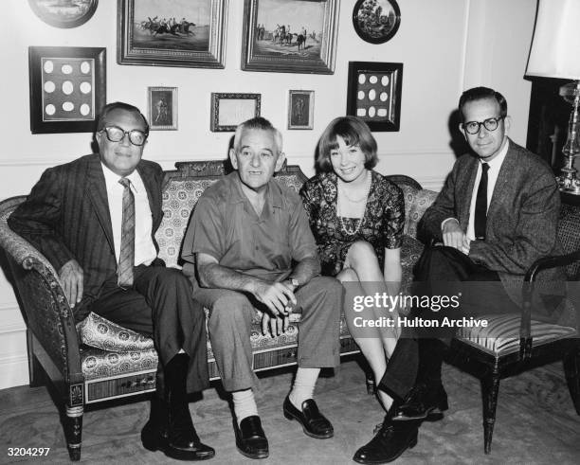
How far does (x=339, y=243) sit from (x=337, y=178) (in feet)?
1.16

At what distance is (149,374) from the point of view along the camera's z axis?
308 centimetres

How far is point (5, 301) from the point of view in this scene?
3686 mm

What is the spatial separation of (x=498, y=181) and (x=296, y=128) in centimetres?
138

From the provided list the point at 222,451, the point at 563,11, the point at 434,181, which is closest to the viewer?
the point at 222,451

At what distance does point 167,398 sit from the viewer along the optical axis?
9.78 feet

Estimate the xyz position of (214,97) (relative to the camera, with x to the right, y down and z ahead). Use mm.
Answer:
(-442, -794, 3969)

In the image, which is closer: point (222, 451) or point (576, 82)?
point (222, 451)

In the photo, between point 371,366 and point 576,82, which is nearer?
point 371,366

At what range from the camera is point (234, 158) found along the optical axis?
132 inches

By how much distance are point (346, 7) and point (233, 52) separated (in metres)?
0.85

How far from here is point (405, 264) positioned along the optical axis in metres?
3.94

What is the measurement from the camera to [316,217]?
363 centimetres

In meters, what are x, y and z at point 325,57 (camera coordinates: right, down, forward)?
(0.22, -1.11, 4.27)

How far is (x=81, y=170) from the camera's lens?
3.17 meters

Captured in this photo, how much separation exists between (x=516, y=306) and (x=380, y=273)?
2.23 feet

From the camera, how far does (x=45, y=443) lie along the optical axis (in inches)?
121

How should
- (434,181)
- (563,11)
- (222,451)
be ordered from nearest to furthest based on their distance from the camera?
(222,451) < (563,11) < (434,181)

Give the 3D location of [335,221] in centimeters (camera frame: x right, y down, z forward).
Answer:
(24, -6, 361)

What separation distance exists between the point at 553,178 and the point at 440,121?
163cm

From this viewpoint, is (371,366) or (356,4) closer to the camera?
(371,366)

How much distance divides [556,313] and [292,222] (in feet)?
4.54

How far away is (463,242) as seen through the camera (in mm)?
3443
